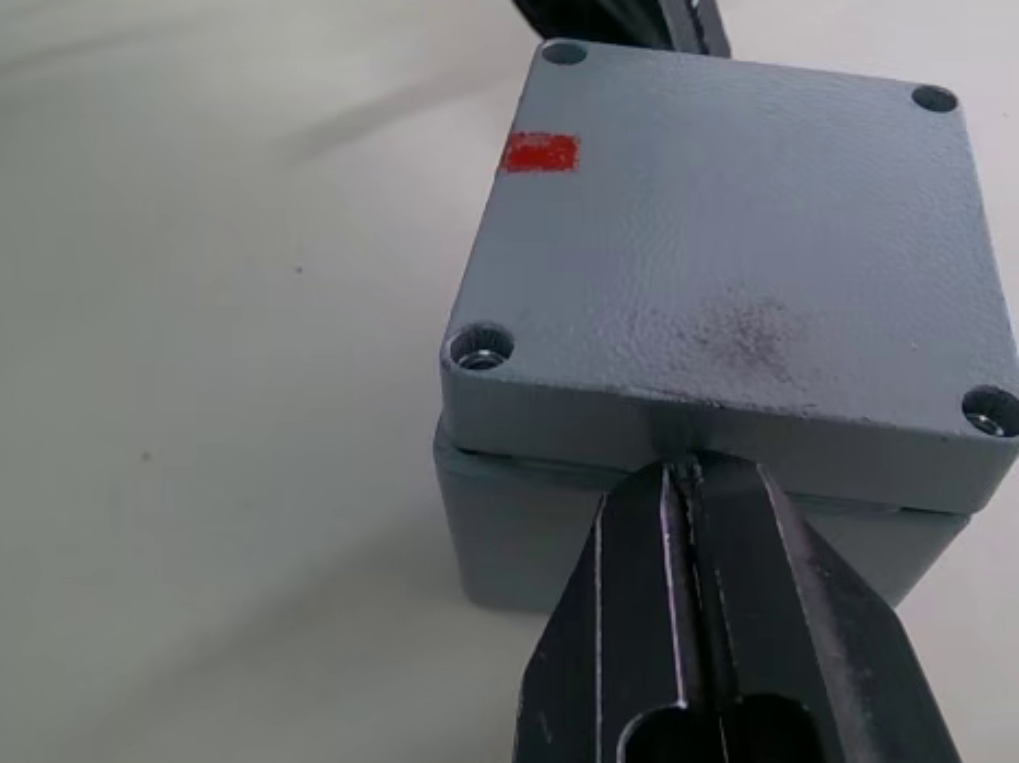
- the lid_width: 7 centimeters.
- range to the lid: 11 centimeters.
